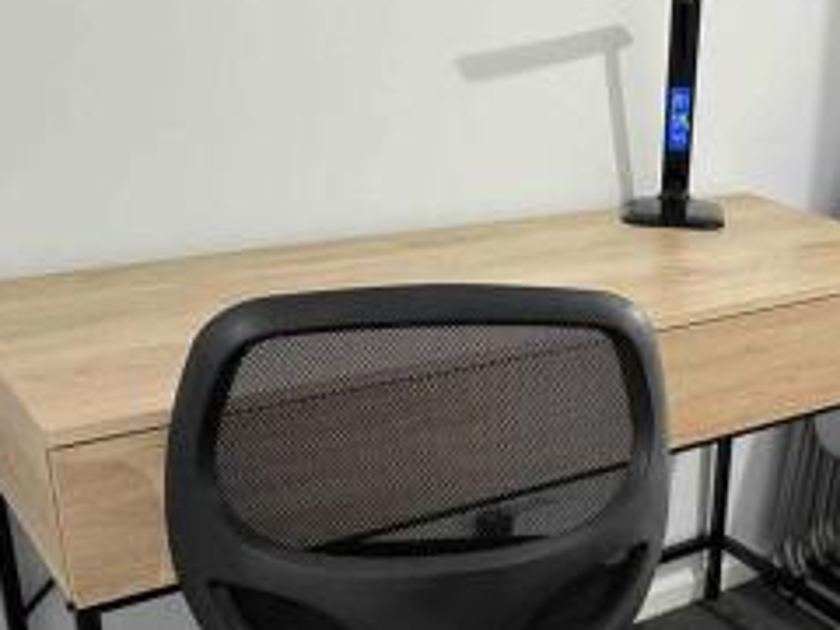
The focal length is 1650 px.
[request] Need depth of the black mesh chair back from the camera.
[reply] I'd estimate 1.38 m.
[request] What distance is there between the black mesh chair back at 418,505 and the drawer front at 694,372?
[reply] About 0.45 m.
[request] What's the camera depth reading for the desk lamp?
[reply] Close to 2.00 m.
